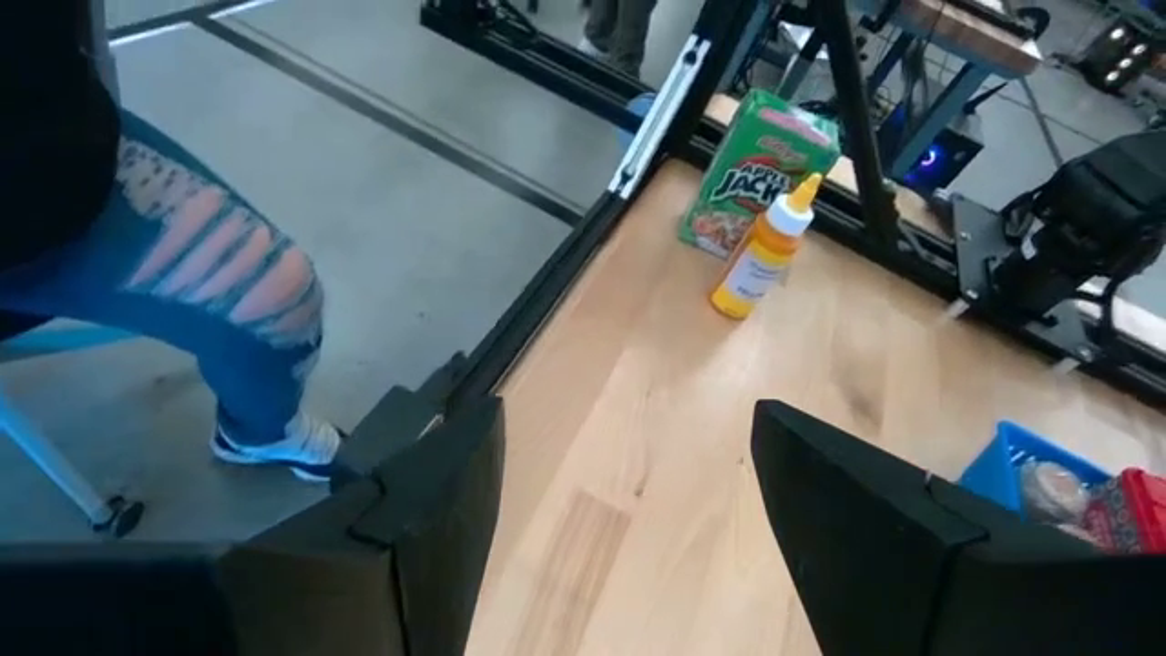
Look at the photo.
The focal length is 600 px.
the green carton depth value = 0.415 metres
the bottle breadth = 0.033 metres
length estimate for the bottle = 0.118 metres
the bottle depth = 0.403 metres
